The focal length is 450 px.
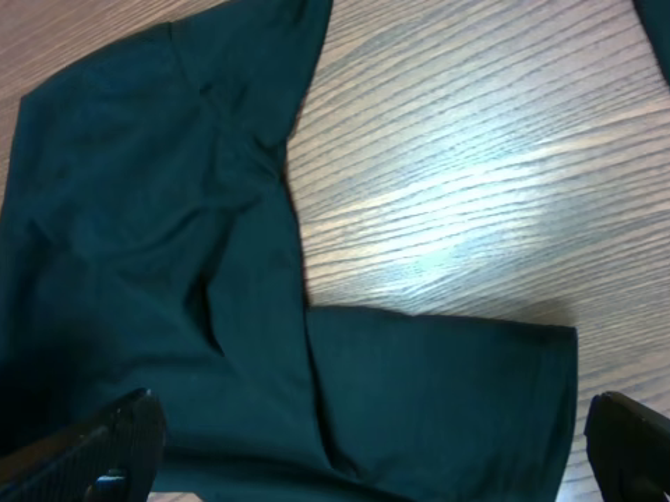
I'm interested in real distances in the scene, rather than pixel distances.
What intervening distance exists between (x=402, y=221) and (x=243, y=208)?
13.4 centimetres

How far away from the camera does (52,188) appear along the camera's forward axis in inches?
16.89

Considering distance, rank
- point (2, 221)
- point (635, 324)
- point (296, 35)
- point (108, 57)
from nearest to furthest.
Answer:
point (635, 324) → point (296, 35) → point (108, 57) → point (2, 221)

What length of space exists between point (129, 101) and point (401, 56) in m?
0.24

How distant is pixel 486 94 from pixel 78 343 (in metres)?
0.41

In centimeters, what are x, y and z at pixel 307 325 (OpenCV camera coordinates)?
(-2.1, 6.0, 36.9)

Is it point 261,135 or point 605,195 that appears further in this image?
point 261,135

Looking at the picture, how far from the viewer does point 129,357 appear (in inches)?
16.58

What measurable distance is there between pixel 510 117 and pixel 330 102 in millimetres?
139

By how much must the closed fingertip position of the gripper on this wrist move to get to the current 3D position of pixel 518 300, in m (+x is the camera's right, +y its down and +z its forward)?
(0.125, 0.001, 0.223)

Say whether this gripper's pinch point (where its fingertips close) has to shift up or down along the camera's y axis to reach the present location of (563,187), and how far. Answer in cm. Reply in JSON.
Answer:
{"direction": "up", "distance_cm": 7.9}

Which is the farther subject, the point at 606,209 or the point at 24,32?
the point at 24,32

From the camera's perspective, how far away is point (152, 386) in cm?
41.2

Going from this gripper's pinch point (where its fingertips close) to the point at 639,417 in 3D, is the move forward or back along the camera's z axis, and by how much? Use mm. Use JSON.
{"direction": "back", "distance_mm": 21}

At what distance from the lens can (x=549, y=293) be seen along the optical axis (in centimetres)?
31.0

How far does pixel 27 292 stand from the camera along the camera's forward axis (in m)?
0.45

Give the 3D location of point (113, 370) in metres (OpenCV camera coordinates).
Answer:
(-0.199, 0.108, 0.427)

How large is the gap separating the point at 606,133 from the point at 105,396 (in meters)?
0.47

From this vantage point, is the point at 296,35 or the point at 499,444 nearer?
the point at 499,444

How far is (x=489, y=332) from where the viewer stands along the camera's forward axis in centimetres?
32.3

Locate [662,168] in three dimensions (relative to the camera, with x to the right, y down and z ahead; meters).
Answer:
(0.220, -0.056, 0.284)

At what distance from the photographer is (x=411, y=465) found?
339 millimetres

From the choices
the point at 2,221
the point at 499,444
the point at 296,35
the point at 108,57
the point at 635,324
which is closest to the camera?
the point at 635,324

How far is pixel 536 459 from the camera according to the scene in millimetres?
309

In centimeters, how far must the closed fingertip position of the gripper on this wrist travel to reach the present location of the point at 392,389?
26.2

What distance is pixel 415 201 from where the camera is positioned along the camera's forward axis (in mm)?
340

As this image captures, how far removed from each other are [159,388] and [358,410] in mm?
180
